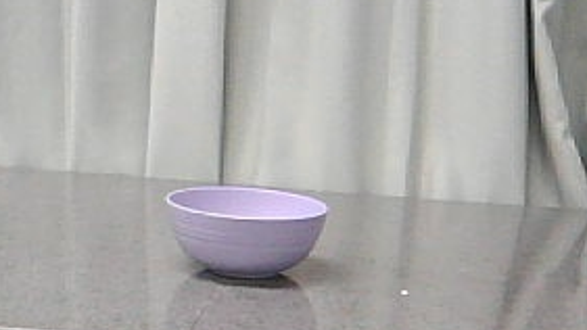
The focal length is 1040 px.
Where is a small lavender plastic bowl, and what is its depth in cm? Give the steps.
Position in the image: (247, 230)
Edges: (176, 231), (320, 231)
Size in the image = 320 − 176 = 144 px
Actual size ≈ 11.5 cm
Depth = focal length × actual size / size in the image = 1040 × 11.5 / 144 = 83.1 cm
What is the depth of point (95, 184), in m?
1.232
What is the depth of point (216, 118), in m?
1.284
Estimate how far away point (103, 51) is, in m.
1.276
